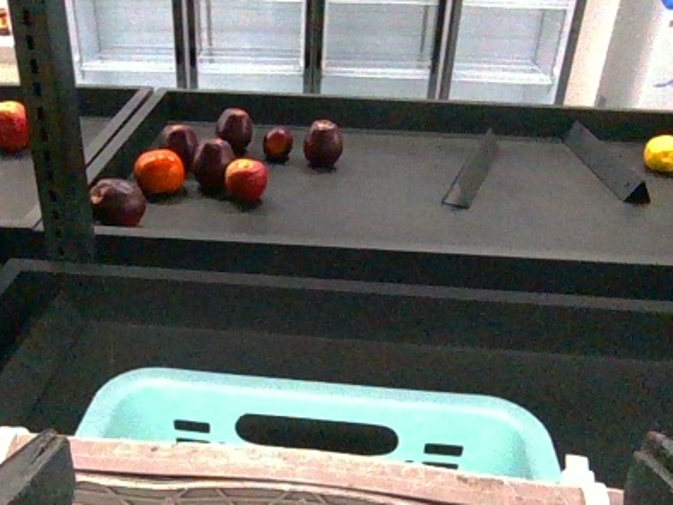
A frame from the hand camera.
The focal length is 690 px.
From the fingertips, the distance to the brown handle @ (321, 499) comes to 13.6cm.
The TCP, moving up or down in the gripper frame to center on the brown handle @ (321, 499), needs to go 10.2cm down.
